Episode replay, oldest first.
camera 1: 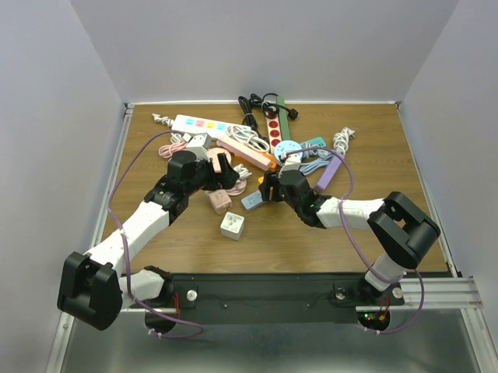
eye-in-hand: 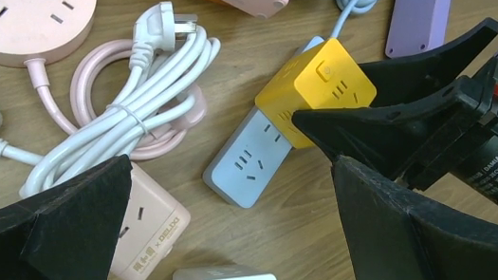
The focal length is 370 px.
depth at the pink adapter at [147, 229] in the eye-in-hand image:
22.5 cm.
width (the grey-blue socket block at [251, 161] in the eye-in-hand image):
4.8 cm.
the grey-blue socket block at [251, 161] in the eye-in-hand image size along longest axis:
7.2 cm.
